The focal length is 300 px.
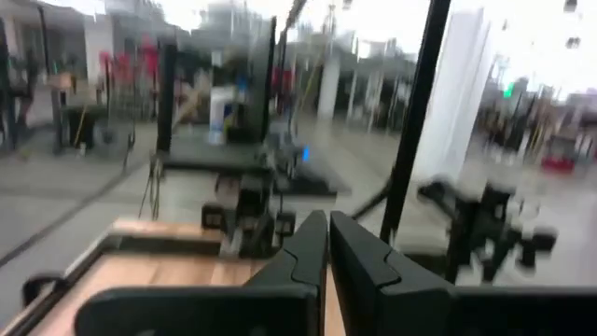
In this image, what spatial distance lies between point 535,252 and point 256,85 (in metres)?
1.040

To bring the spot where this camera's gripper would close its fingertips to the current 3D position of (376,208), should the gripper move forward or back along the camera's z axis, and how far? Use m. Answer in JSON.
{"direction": "forward", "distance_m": 0.742}

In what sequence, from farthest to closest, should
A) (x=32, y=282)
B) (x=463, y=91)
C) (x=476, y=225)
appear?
1. (x=463, y=91)
2. (x=476, y=225)
3. (x=32, y=282)

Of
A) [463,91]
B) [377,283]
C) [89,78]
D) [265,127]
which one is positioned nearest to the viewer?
[377,283]

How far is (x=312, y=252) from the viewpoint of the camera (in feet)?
0.237

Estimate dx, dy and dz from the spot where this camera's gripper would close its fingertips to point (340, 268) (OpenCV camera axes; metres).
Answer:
(0.001, 0.009, -0.023)

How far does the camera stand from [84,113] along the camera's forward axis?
3208mm

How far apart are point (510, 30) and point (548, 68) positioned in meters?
0.788

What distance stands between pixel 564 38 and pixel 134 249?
545.1 cm

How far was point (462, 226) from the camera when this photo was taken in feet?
2.781

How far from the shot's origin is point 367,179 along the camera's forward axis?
11.292 feet

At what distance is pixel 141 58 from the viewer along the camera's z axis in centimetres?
402.0

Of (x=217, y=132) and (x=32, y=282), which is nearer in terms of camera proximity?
(x=32, y=282)

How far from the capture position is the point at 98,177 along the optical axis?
287.2 cm

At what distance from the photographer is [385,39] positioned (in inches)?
165.88

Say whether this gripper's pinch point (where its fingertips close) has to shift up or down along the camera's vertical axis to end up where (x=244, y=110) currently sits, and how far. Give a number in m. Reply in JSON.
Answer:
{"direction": "up", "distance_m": 0.280}

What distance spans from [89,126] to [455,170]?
4.319 m

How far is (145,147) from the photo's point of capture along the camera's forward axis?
384.3cm

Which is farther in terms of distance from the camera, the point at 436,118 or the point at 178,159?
the point at 436,118

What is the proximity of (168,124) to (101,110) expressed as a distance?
2811mm

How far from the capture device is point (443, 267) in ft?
2.873

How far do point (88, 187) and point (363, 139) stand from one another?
3.480 m

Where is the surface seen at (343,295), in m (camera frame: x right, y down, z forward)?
(0.012, 0.035, 0.084)

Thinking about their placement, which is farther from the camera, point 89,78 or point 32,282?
point 89,78

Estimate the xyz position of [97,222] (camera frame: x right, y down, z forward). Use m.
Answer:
(-1.483, 0.377, 2.178)

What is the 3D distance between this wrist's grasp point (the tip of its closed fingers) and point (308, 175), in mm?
1136

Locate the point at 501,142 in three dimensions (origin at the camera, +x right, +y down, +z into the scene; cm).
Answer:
(304.1, -43.2, 454.6)
